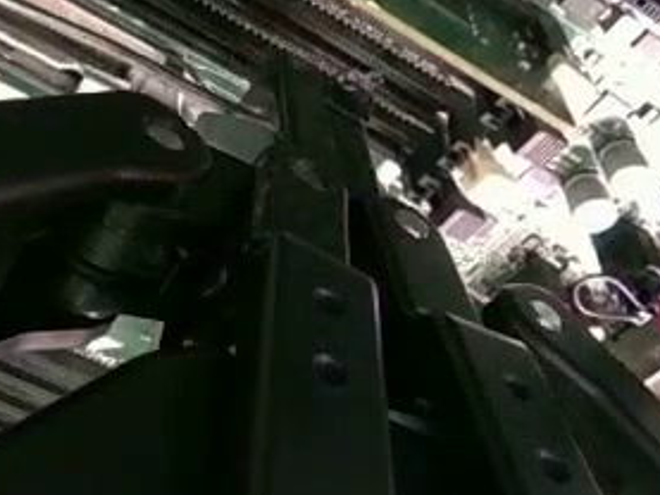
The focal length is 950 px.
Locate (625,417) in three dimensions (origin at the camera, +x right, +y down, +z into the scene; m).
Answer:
(0.032, 0.019, 0.110)

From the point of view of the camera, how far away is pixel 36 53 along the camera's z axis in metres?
0.158

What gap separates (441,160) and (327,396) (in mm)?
92

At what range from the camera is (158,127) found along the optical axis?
110 mm

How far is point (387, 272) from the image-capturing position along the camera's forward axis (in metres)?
0.115

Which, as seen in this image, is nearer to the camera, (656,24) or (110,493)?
(110,493)

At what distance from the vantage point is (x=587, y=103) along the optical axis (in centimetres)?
15.2

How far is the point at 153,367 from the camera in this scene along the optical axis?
8.5 centimetres

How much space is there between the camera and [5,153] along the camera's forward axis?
91 mm

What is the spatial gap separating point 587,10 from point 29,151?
10.2 cm

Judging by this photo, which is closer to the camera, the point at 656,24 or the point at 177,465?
the point at 177,465

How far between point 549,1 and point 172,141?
79mm

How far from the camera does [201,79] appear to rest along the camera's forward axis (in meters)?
0.166

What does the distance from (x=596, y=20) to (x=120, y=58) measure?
8.2cm

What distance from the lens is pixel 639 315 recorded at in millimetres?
184

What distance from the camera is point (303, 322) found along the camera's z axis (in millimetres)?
89

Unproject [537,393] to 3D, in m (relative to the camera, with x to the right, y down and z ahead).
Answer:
(0.020, 0.014, 0.097)

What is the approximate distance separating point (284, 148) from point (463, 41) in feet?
0.128

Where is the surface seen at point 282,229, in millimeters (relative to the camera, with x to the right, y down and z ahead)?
(-6, -2, 106)

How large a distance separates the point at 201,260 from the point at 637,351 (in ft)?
0.405
